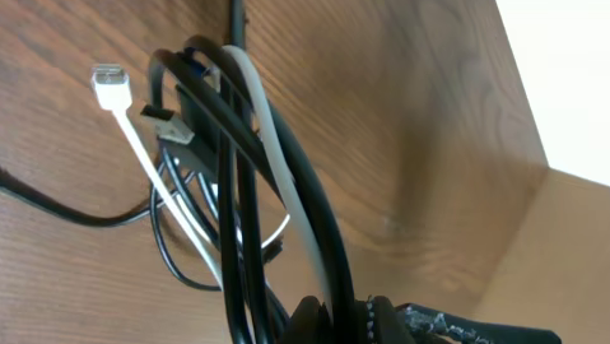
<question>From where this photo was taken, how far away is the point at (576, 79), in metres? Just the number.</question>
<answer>0.549</answer>
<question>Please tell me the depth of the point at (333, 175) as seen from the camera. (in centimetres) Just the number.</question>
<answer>40.3</answer>
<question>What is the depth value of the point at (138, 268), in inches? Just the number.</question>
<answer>11.8</answer>
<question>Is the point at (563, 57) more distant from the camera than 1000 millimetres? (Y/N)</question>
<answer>N</answer>
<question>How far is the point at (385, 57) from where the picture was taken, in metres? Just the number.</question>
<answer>0.394</answer>
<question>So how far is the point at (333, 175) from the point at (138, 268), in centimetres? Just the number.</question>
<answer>18.8</answer>
